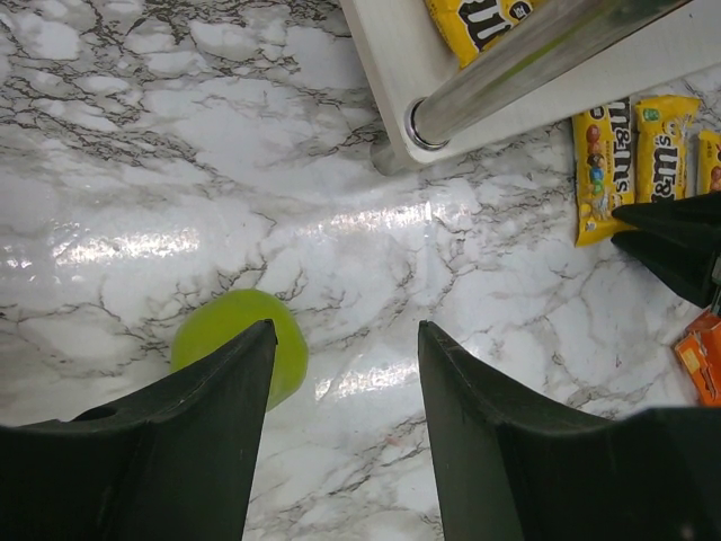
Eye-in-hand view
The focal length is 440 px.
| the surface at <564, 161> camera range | 37cm |
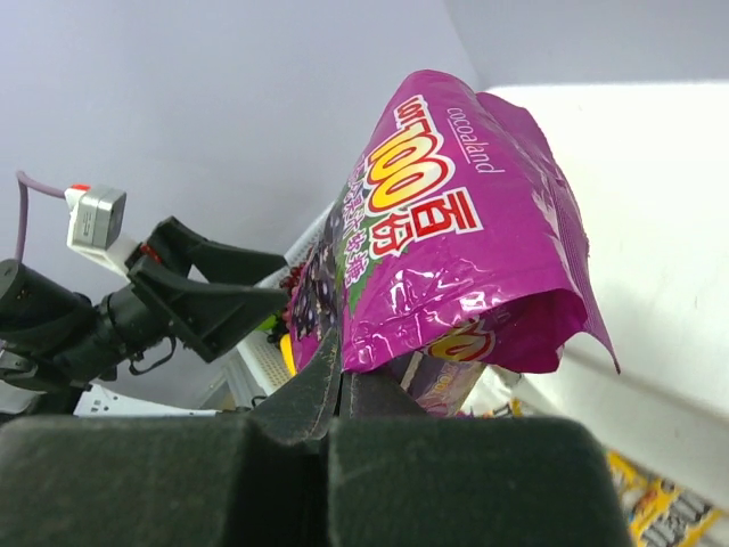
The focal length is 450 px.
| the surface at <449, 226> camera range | 10cm |
